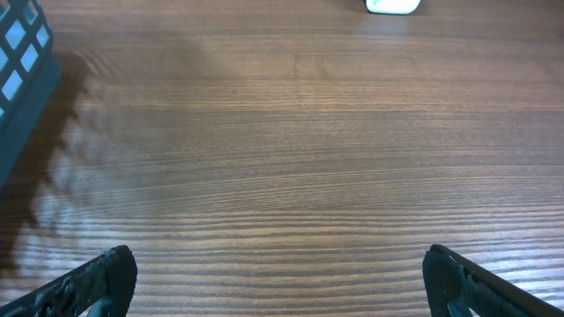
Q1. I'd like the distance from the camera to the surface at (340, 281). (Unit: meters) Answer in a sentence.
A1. The surface at (340, 281) appears at a camera distance of 0.221 m.

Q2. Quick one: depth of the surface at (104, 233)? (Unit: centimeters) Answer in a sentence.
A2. From the lens, the surface at (104, 233) is about 22.5 cm away.

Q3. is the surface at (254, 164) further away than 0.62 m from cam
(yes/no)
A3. No.

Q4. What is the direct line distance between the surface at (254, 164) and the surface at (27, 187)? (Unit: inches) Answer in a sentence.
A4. Going straight from the surface at (254, 164) to the surface at (27, 187) covers 7.6 in.

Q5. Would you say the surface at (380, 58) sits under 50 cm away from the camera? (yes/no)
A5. Yes.

